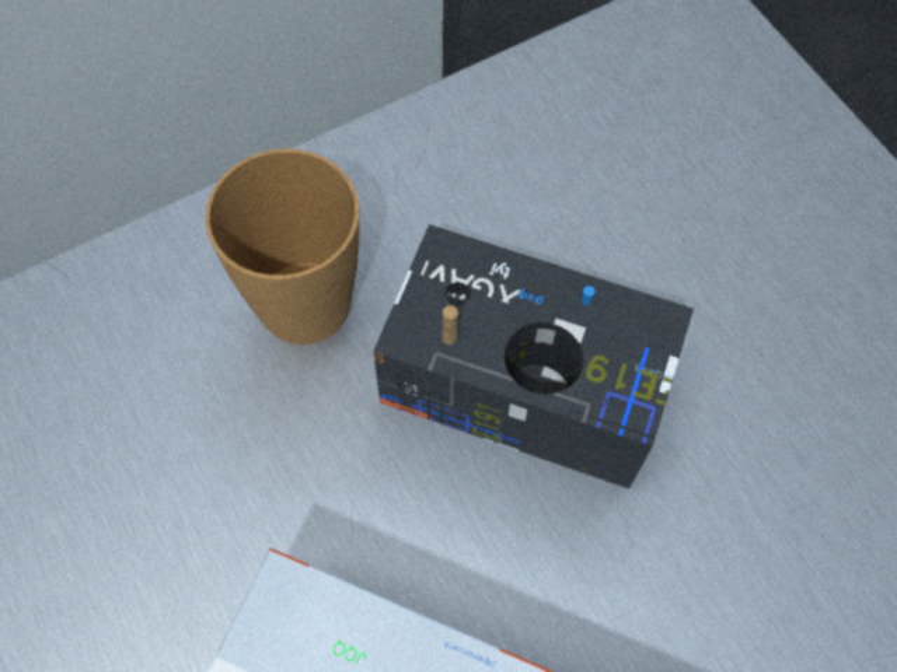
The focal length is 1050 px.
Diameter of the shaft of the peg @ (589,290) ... 5 millimetres
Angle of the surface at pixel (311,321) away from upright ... 8°
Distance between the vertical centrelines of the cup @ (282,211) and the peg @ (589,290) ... 134 millimetres
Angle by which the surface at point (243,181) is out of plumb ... 3°
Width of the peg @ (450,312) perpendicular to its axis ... 6 millimetres
